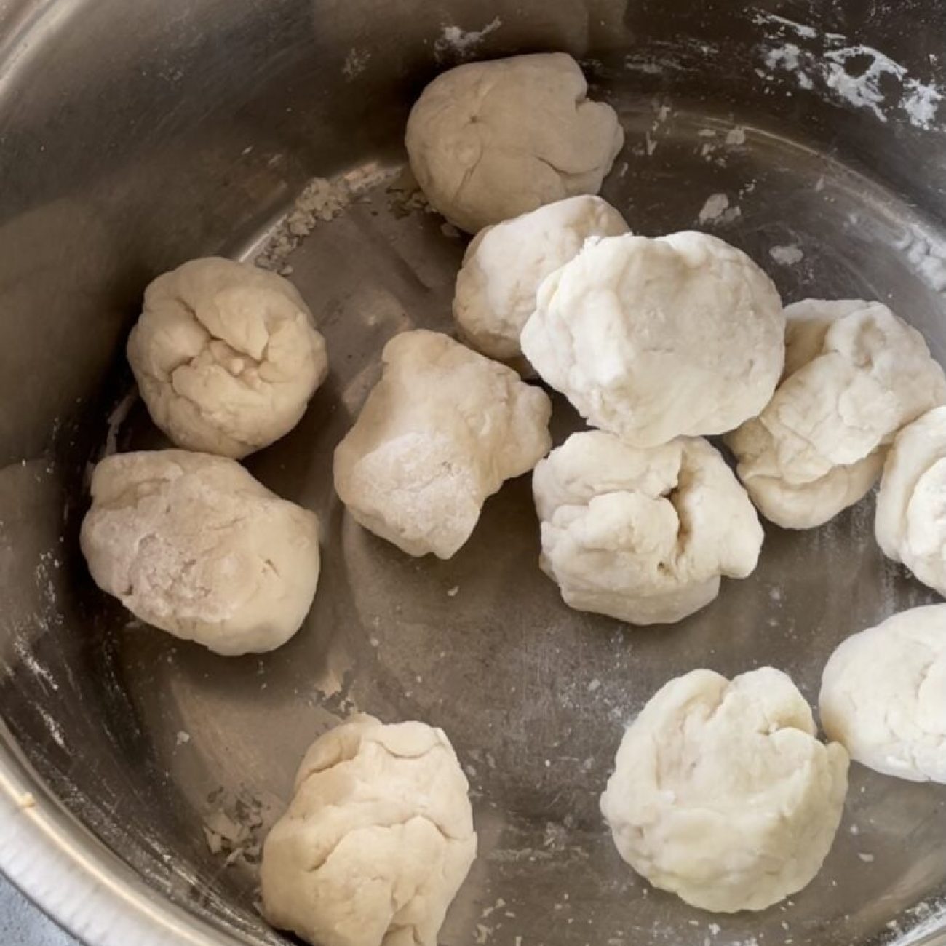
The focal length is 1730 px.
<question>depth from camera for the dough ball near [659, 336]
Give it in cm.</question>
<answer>~36.7 centimeters</answer>
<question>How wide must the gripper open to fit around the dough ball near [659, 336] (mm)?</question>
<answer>~56 millimeters</answer>
